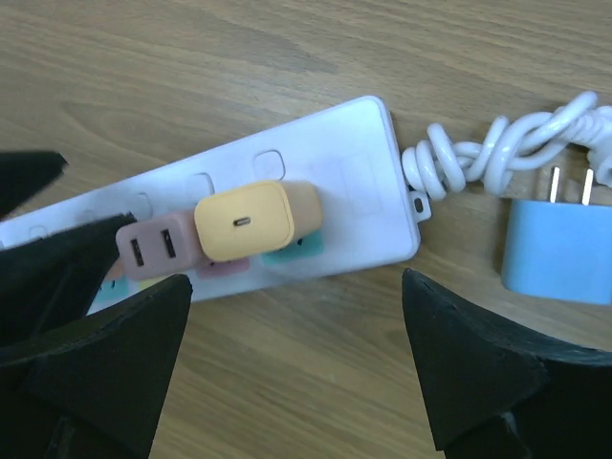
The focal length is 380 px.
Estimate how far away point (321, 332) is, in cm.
23.4
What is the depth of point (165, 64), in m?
0.236
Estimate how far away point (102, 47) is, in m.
0.247
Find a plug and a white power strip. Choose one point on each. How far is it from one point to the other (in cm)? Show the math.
Plug: at (253, 219), depth ≈ 15.4 cm
White power strip: at (340, 148), depth ≈ 18.6 cm
Offset in the image plane ≈ 5.2 cm
Depth offset = 18.6 - 15.4 = 3.2 cm
Straight-line distance = sqrt(offset in the image plane^2 + depth offset^2) = sqrt(5.2^2 + 3.2^2) = 6.1 cm
